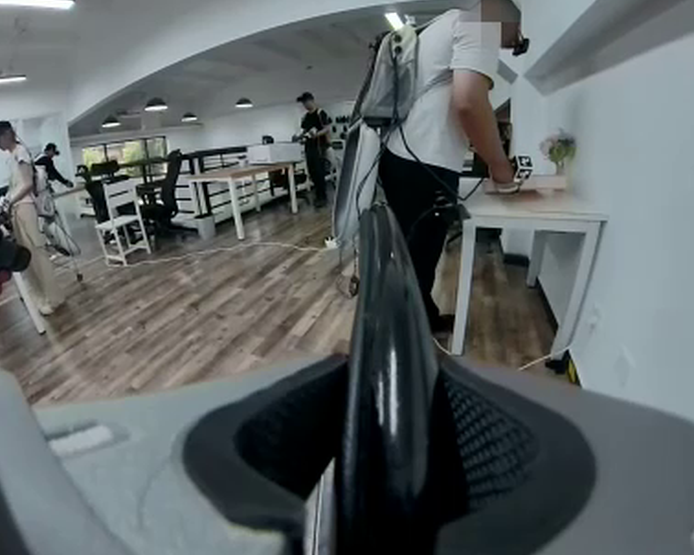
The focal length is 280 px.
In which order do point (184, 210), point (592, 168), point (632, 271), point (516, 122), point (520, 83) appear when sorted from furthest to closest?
point (184, 210) → point (516, 122) → point (520, 83) → point (592, 168) → point (632, 271)

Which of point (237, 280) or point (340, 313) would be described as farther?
point (237, 280)

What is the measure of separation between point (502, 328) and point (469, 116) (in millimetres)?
1203

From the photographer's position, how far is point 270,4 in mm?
1845

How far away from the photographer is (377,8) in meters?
1.626

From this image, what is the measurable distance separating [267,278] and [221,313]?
1.744 ft

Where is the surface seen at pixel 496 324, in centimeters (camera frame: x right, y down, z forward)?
(85.3, 30.1, 148.3)

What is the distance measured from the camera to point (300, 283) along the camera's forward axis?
2213mm

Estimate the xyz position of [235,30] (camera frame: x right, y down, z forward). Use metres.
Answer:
(-1.258, -2.423, 2.088)

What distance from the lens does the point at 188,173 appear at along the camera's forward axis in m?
3.266

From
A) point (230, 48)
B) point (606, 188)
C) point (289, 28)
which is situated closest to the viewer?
point (606, 188)

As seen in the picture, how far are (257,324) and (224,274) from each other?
0.906 meters

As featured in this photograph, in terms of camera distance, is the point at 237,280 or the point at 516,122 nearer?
the point at 516,122

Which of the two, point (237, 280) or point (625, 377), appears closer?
point (625, 377)

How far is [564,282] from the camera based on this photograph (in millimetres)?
1206

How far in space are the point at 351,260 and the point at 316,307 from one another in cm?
74.7

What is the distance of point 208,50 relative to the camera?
7.654ft

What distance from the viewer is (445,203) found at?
90.1 centimetres

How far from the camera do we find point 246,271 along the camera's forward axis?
248.5 cm

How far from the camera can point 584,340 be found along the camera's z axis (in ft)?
3.077

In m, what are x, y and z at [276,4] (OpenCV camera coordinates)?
(-0.787, -2.485, 1.830)

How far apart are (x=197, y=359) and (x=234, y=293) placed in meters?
0.728

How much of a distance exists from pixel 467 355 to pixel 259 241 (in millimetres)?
2551
